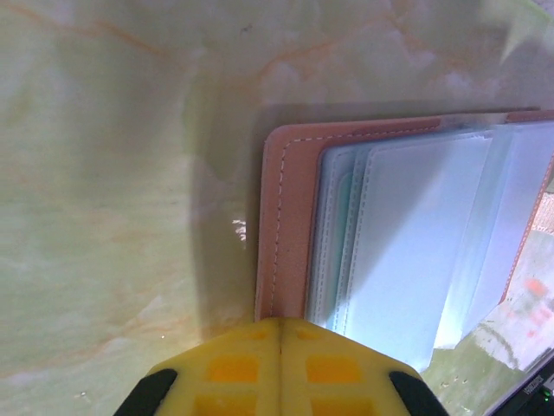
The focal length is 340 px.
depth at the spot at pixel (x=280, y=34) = 7 centimetres.
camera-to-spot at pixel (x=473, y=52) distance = 11 centimetres.
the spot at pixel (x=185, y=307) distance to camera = 8 centimetres.
